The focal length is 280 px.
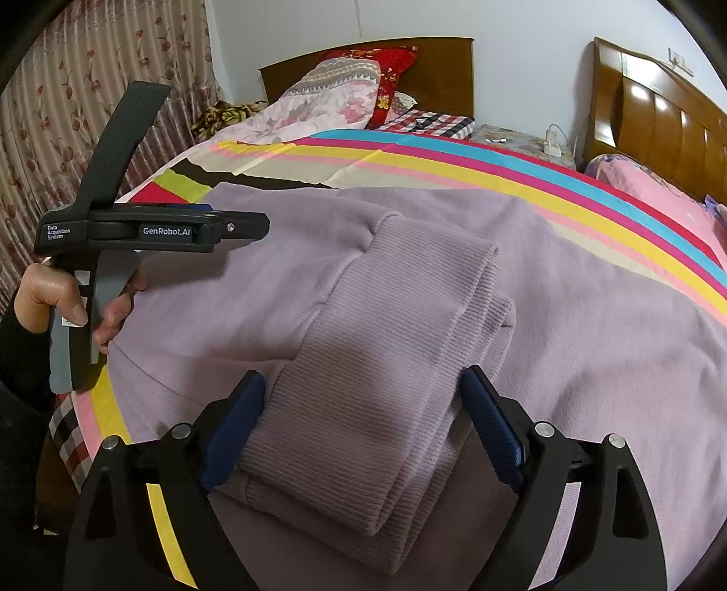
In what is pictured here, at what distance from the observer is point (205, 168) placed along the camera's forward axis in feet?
1.315

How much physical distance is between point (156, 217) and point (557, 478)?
18.3cm

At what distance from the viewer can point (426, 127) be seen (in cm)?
105.1

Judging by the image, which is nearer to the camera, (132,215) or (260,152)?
(132,215)

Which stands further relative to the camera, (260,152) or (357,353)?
(260,152)

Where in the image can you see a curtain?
[59,113]

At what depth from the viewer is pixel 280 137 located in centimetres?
86.8

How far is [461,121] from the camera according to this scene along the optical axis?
1097mm

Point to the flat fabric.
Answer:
[613, 355]

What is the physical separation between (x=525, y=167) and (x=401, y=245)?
1.007 feet

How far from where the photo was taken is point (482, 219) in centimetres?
18.4

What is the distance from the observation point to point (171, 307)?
162mm

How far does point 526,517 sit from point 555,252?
173 millimetres

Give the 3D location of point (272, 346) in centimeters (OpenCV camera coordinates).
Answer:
(-4.2, 2.0, 12.4)

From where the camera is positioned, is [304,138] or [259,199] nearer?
[259,199]

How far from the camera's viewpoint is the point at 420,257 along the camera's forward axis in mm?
125

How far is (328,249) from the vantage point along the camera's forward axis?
6.19 inches

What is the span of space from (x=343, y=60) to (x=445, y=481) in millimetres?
1540

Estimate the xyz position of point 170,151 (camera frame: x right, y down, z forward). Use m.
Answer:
(-1.484, -1.151, 1.548)
